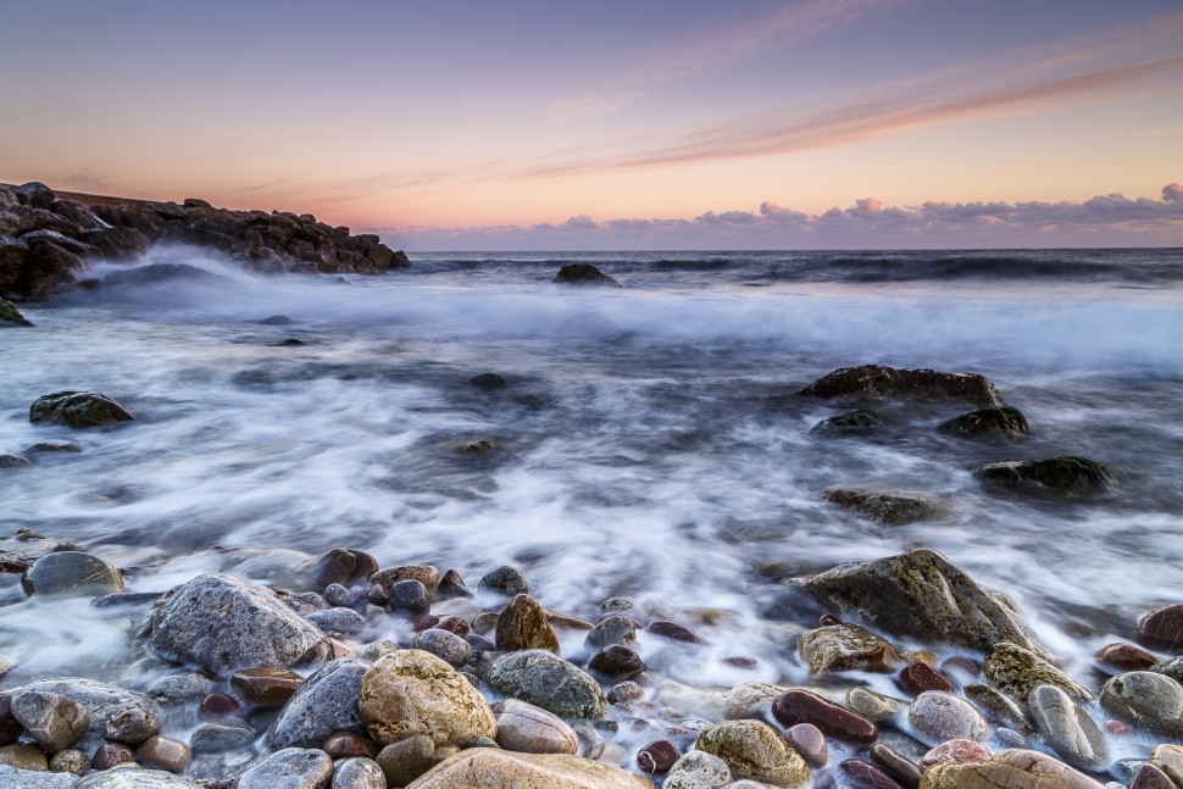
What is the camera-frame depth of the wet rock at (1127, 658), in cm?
248.8
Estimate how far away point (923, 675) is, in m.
2.26
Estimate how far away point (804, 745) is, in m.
1.86
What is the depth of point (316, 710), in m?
1.78
